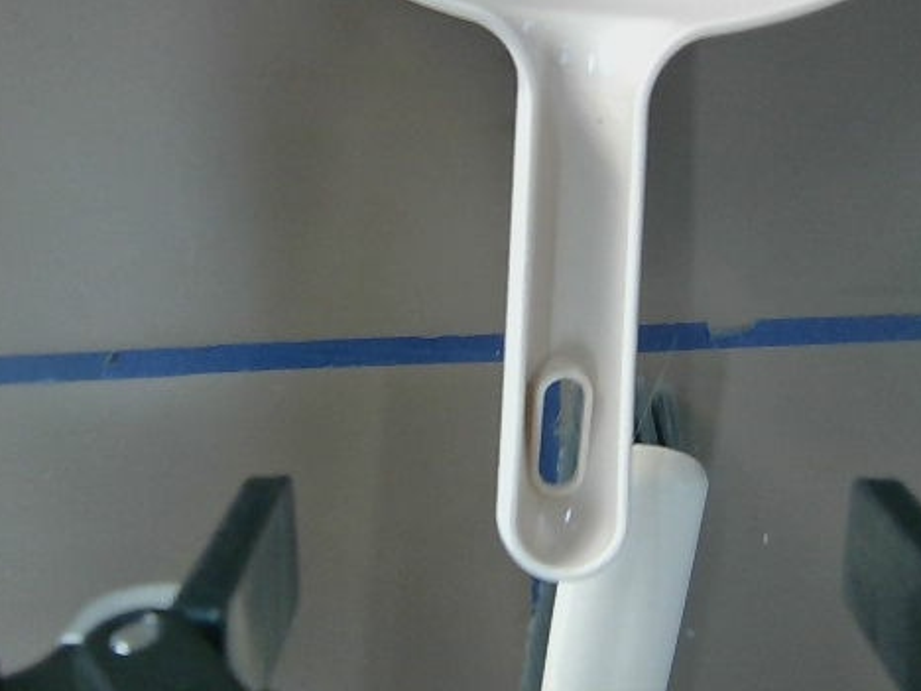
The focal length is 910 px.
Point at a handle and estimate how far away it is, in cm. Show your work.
Pixel: (589, 73)
Edges: (577, 576), (586, 25)
Span in pixels = √((586 - 577)² + (576 - 25)²) = 551 px
True span ≈ 12.2 cm
Distance = focal length · true span / span in pixels = 910 · 12.2 / 551 = 20.1 cm
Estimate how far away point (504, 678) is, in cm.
31.6
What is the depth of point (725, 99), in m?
0.27
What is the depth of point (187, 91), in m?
0.26
